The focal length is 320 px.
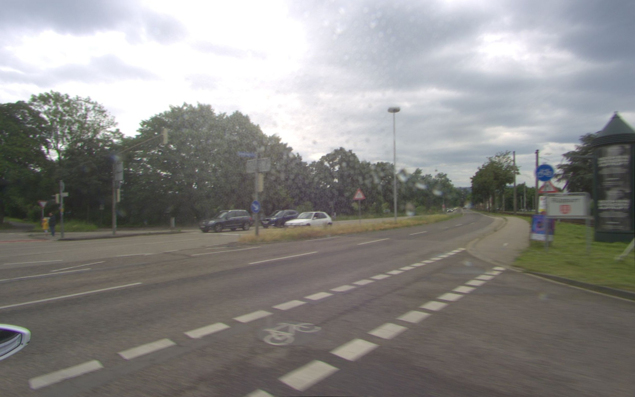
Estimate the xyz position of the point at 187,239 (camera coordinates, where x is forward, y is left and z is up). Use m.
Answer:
(16.97, 6.81, -1.74)

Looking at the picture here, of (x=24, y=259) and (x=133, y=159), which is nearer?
(x=24, y=259)

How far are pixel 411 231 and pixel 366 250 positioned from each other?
1080cm

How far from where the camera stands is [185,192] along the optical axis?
34160mm

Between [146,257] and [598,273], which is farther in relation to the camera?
[146,257]

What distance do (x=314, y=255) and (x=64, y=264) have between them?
270 inches

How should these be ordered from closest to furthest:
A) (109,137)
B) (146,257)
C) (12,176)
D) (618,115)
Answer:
1. (146,257)
2. (618,115)
3. (12,176)
4. (109,137)

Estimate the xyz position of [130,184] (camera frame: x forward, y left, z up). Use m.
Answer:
(37.55, 21.64, 2.25)

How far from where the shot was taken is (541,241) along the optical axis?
1288cm

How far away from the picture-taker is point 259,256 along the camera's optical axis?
9732mm

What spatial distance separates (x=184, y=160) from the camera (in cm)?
3386

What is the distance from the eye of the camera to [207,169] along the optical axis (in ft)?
140

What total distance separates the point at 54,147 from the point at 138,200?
10.6 metres

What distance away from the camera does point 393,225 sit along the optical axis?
2518 centimetres

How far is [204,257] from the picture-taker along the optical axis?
31.4 feet

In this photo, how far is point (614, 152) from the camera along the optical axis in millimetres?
13400

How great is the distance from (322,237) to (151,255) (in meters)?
8.52

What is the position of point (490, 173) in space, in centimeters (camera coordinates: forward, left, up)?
(7461, -3978, 691)

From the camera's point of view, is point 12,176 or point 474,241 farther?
point 12,176

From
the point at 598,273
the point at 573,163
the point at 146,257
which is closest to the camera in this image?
the point at 598,273

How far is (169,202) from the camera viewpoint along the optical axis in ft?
141

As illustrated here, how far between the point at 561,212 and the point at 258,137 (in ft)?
124

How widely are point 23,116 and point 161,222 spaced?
1906 centimetres
